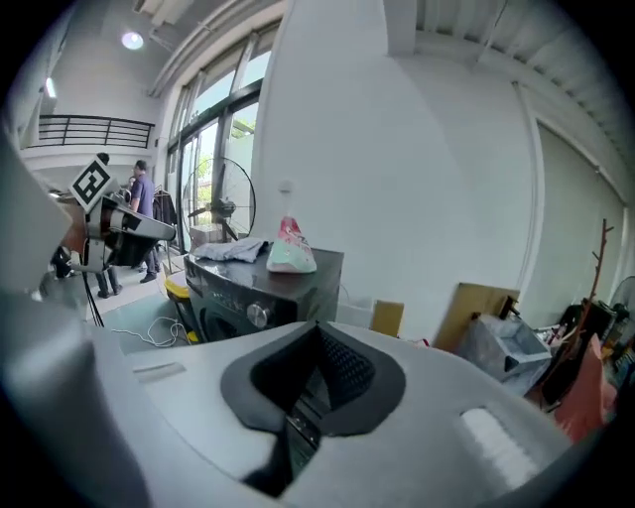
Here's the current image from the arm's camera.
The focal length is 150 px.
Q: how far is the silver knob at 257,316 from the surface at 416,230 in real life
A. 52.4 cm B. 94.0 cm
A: B
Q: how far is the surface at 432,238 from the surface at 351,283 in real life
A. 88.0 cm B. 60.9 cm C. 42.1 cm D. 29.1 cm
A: B
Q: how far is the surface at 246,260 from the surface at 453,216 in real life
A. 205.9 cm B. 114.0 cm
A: B
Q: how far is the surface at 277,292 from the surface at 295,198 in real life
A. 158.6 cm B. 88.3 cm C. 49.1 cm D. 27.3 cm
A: B
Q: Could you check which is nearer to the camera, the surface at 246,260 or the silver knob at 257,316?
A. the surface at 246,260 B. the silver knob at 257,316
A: B
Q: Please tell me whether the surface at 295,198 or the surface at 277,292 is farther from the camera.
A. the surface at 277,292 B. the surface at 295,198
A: B
